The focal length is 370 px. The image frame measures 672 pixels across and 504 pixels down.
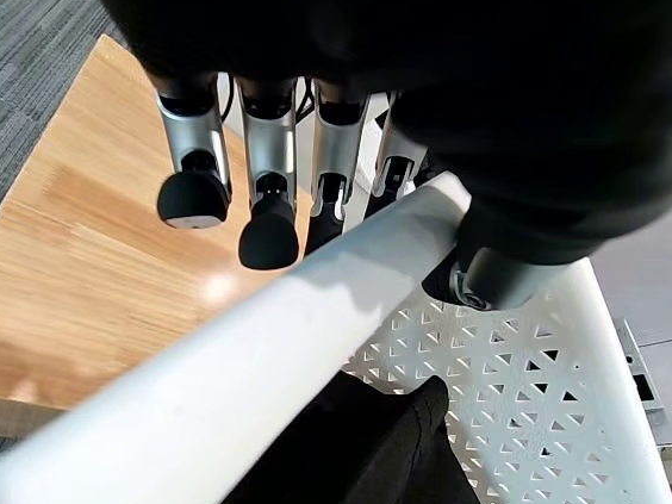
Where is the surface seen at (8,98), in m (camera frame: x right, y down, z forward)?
(-0.639, -0.300, 0.720)

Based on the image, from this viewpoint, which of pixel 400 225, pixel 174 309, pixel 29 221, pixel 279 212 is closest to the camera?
pixel 400 225

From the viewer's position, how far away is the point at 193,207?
0.115m

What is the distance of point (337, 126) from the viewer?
0.128 metres

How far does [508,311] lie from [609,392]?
0.053 metres

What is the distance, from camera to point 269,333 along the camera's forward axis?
0.065m

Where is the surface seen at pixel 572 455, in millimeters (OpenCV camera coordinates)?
(114, 98, 177)

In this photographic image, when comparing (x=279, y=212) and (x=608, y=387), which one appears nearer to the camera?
(x=279, y=212)

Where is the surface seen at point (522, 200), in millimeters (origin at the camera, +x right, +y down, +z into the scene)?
(35, -10, 71)

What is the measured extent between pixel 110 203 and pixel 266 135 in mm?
295

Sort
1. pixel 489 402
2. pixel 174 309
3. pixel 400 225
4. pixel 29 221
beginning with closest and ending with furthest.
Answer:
pixel 400 225, pixel 489 402, pixel 29 221, pixel 174 309

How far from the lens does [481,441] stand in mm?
201

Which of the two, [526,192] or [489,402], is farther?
[489,402]

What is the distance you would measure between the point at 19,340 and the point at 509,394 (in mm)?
312

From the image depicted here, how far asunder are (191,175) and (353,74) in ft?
0.231

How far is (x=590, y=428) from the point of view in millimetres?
167

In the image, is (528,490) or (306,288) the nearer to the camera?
(306,288)

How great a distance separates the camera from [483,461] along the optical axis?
0.675 ft

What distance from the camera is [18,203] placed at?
28.6 cm

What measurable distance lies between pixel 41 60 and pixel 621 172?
108.2 centimetres

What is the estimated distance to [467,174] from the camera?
2.81 inches

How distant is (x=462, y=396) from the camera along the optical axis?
19.6cm

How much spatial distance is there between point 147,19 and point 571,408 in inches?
8.10
